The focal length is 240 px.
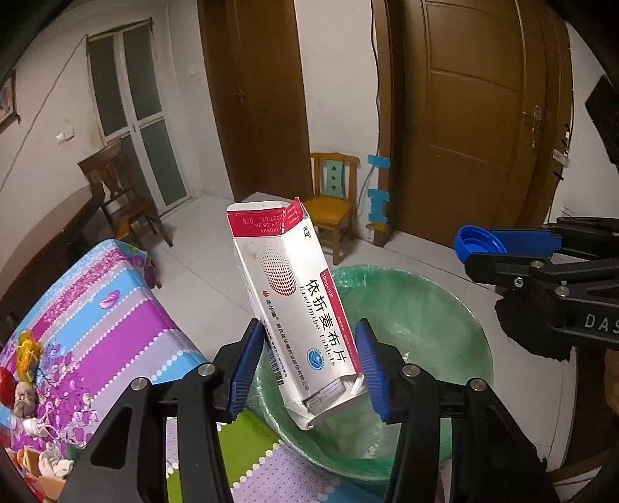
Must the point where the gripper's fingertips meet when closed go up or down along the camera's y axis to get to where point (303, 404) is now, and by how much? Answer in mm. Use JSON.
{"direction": "down", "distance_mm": 33}

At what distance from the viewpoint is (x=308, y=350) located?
10.6 cm

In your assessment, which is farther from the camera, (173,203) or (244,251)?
(173,203)

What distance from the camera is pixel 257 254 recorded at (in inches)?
4.63

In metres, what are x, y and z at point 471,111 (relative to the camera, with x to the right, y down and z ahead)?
(0.887, -0.825, 0.861)

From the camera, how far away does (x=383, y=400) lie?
0.062 metres

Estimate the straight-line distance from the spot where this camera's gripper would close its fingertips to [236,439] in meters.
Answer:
0.124

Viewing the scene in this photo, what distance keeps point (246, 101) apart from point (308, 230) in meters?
2.099

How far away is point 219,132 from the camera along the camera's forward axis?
5.805ft

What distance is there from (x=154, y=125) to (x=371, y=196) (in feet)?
7.499

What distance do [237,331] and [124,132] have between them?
222.1cm

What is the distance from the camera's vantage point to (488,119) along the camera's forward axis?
82.5 centimetres

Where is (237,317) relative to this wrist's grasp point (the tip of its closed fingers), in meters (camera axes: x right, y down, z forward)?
(-0.395, 0.272, 1.119)

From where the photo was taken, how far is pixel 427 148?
1.167 m

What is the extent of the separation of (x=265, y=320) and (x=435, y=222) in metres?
1.622

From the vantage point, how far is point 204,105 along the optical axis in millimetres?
1687

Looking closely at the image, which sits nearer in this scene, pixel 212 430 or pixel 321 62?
pixel 212 430

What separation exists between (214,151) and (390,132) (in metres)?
1.749

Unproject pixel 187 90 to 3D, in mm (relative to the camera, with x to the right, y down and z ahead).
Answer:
(-1201, -1700, 1654)

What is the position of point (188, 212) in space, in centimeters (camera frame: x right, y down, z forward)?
(-130.0, -53.6, 227.8)

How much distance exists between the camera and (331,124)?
1207mm

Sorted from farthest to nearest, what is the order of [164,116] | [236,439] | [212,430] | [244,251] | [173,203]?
[173,203] → [164,116] → [236,439] → [244,251] → [212,430]

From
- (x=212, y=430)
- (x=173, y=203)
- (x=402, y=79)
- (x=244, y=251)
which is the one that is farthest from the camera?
(x=173, y=203)

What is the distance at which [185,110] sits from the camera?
187.2 centimetres

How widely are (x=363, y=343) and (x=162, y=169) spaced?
278.8 centimetres

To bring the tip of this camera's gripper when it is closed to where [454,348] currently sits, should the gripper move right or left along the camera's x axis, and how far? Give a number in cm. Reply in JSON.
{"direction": "right", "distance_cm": 17.5}

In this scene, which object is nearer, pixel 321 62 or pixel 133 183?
pixel 321 62
